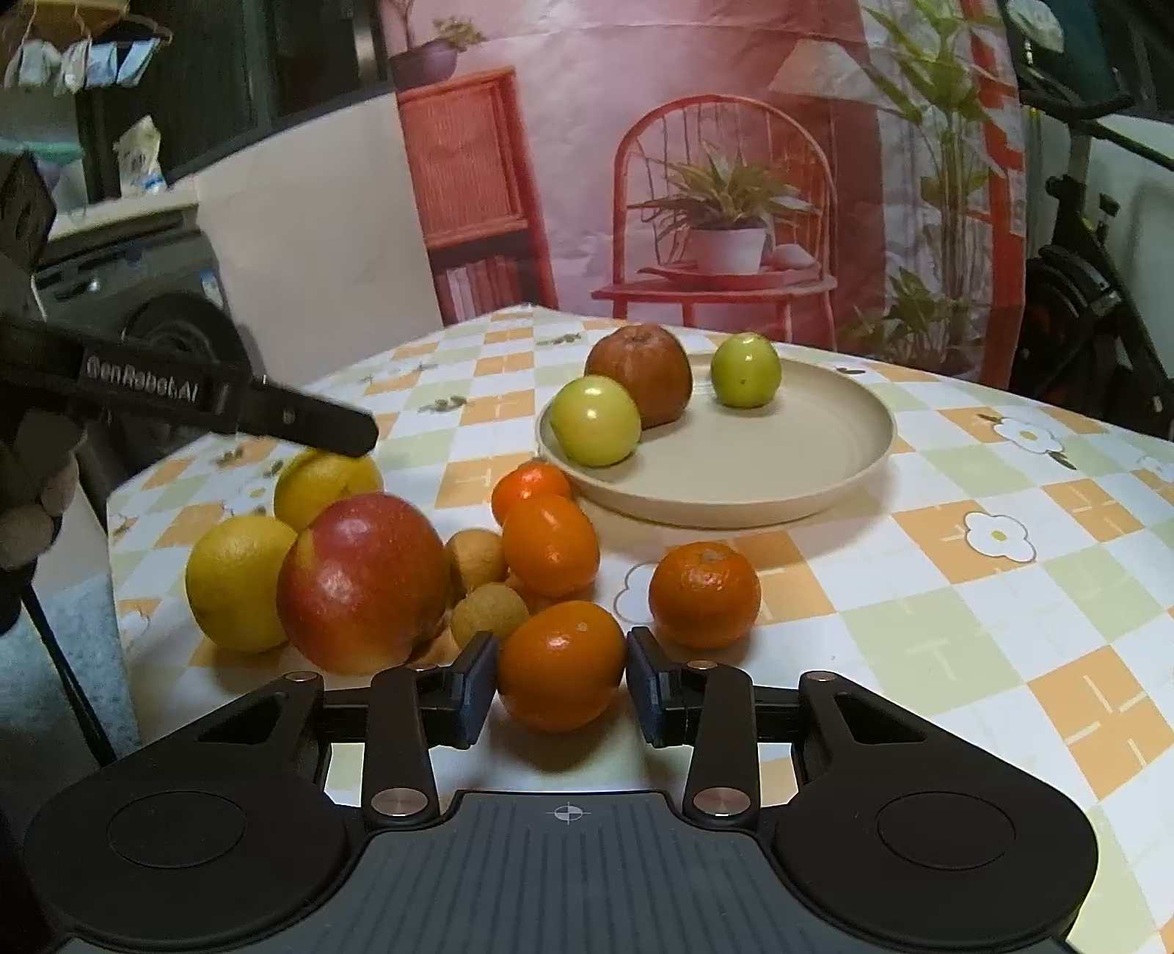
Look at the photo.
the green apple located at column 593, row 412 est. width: 0.044 metres
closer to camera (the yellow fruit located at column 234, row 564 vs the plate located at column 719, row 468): The yellow fruit
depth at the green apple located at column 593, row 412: 0.269 metres
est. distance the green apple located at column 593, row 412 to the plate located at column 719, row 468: 0.071 metres
